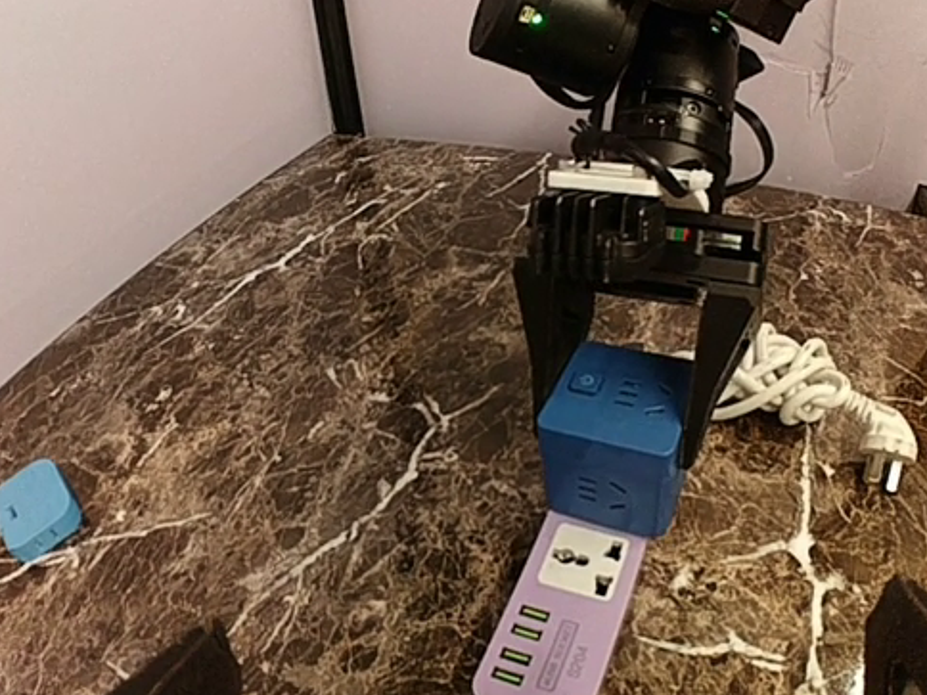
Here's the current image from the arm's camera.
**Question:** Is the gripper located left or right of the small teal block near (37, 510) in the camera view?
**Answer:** right

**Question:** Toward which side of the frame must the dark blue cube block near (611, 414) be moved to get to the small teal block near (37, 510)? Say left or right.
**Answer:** left

